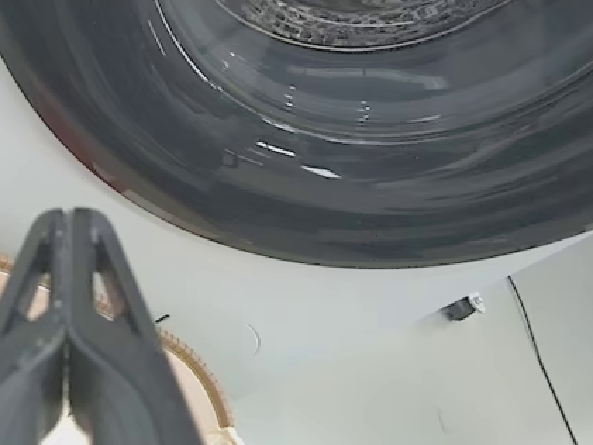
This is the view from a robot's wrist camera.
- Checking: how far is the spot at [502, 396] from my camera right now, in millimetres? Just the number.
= 1462
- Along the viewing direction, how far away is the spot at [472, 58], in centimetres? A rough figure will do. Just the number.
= 50
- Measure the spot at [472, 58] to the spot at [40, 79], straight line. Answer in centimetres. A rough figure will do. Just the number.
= 28
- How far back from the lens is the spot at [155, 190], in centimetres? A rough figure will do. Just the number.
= 48
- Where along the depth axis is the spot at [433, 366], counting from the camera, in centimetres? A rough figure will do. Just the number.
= 129
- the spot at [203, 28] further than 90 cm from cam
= no
